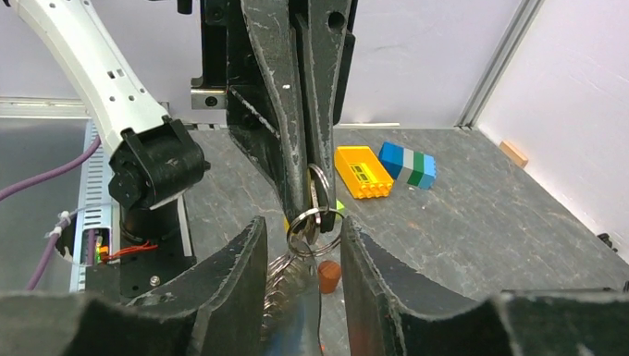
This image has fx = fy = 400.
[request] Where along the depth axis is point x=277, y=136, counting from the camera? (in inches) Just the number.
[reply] 6.3
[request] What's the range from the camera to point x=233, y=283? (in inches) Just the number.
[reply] 3.3
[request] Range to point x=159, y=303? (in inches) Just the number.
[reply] 2.7
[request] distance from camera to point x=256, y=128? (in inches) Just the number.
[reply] 7.6
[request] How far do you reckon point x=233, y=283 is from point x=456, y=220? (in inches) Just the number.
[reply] 24.8
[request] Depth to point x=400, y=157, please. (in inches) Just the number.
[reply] 27.8
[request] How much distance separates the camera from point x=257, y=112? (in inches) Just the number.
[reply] 6.8
